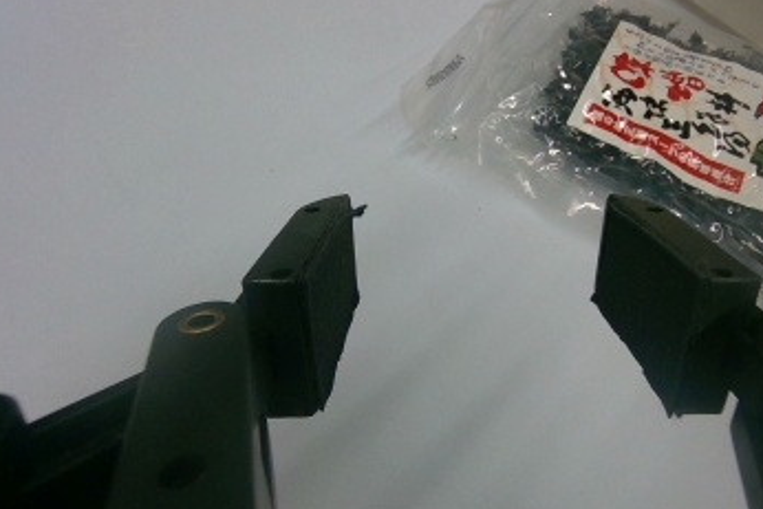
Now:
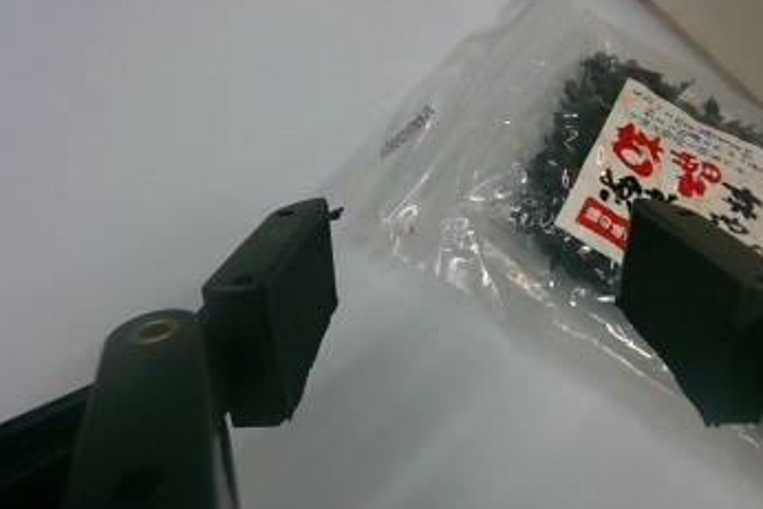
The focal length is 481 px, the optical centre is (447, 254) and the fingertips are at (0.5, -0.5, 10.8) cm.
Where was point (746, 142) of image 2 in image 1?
[726, 60]
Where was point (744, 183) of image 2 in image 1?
[725, 90]
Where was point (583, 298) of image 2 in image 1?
[595, 177]
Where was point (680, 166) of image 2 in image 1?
[668, 80]
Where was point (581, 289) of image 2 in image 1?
[593, 168]
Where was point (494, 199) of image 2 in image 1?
[518, 107]
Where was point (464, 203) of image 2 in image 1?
[494, 112]
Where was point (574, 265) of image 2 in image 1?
[585, 151]
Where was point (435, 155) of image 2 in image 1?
[468, 86]
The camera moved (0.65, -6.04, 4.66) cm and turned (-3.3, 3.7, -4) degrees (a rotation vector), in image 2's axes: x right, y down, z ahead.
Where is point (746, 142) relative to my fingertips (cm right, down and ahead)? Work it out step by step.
Same point in image 1: (726, 60)
Lens distortion: small
Without the rotation = (726, 60) rotated by (3.3, -3.7, 4) degrees = (705, 53)
Parallax in y = 53 − 142 = -89 px
Pixels from centre = 53 − 254 = -201 px
Depth = (focal length × move down − pixels from centre × move ahead) / parallax = (481 × (-6.04) − (-201) × 4.66) / (-89) = (-2905.24 − (-936.66)) / (-89) = -1968.58 / (-89) = 22.1 cm
Right of the camera ≈ 13.9 cm
Down from the camera ≈ -5.2 cm
Offset = (right, down, depth) − fingertips = (13.9, -5.2, 22.1) − (0.5, -0.5, 10.8) = (13.4, -4.7, 11.3) cm
Between the fingers? no
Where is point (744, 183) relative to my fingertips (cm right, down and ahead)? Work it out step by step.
Same point in image 1: (725, 90)
Lens distortion: small
Without the rotation = (725, 90) rotated by (3.3, -3.7, 4) degrees = (701, 83)
Parallax in y = 83 − 183 = -100 px
Pixels from centre = 83 − 254 = -171 px
Depth = (focal length × move down − pixels from centre × move ahead) / parallax = (481 × (-6.04) − (-171) × 4.66) / (-100) = (-2905.24 − (-796.86)) / (-100) = -2108.38 / (-100) = 21.1 cm
Right of the camera ≈ 13.2 cm
Down from the camera ≈ -3.1 cm
Offset = (right, down, depth) − fingertips = (13.2, -3.1, 21.1) − (0.5, -0.5, 10.8) = (12.7, -2.6, 10.3) cm
Between the fingers? no
